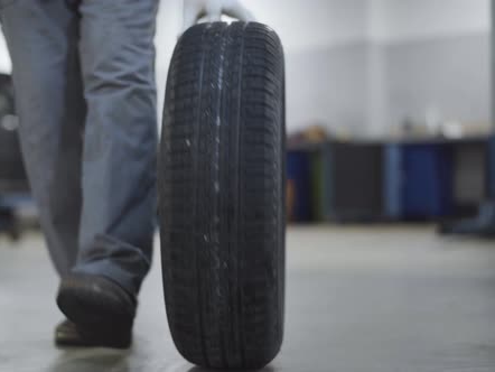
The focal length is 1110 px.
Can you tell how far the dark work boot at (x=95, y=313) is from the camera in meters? 2.12 m.
